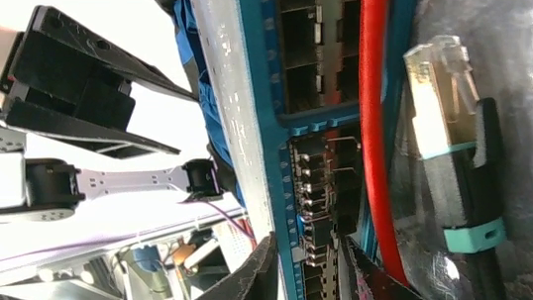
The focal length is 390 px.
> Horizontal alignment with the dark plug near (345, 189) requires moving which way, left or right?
right
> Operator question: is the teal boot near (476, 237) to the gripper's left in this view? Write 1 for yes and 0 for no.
0
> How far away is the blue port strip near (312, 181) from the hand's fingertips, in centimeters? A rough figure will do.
4
